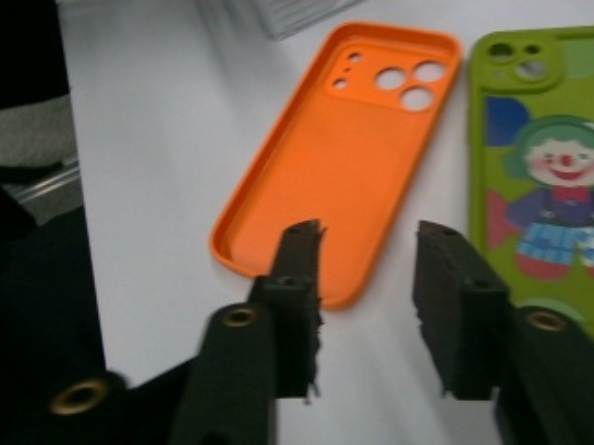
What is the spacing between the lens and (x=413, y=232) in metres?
0.174

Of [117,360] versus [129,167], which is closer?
[117,360]

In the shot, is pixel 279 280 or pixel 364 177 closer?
pixel 279 280

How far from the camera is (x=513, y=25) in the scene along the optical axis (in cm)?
21.2

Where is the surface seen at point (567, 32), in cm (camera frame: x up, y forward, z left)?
(9.2, 18.4, -13.1)

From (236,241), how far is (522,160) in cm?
13.3

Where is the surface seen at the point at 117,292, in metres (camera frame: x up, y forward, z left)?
(-0.034, 0.203, 0.086)

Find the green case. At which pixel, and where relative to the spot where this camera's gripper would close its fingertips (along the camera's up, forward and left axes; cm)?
[576, 175], offset (2.6, 4.2, -9.5)

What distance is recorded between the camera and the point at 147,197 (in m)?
0.226

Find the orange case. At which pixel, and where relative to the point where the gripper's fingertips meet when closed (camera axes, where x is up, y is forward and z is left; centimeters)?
(344, 147), offset (4.4, 9.1, -0.6)

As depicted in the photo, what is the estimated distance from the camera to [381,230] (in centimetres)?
17.2

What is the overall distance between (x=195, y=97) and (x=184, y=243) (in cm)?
10.0

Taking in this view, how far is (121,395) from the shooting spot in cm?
6.3

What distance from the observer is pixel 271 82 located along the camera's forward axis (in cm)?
24.1

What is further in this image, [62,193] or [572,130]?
[62,193]

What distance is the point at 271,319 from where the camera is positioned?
0.073 meters

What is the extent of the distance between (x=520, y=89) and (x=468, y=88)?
0.024 metres

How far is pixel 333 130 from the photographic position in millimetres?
209

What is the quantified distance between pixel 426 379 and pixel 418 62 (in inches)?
6.39
